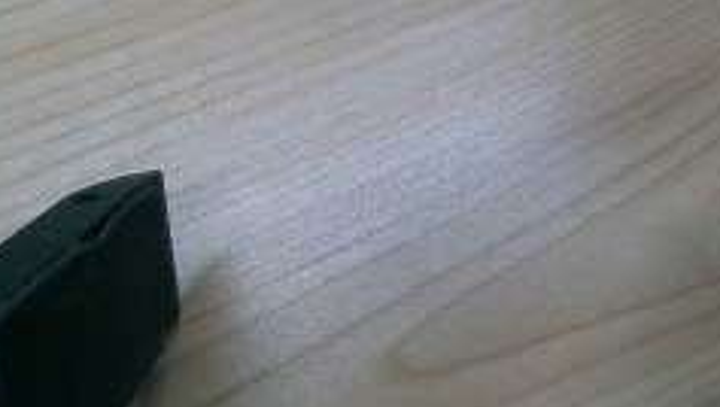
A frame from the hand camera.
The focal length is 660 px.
Prompt: Depth reading at the point at [390, 217]? Roughly is fine.
Response: 5 inches

Prompt: The point at [593, 132] and the point at [129, 396]: which is further from the camera?
Response: The point at [593, 132]

Prompt: In this picture, how far from the camera is the point at [192, 153]? Roughly is fine.
Response: 6 inches

Prompt: Tell me how far into the scene the point at [360, 183] sits, measured from the camera. Roughly is fine.
Response: 5 inches

Prompt: Tell me if the point at [77, 153] is beyond 10 inches from the camera. True or false?
Response: False

Prompt: For this image, determine the depth of the point at [405, 198]. Roughly is fine.
Response: 5 inches

Prompt: Estimate the real-world distance between the point at [390, 217] and the point at [192, 153]. Roughly is fine.
Response: 2 inches

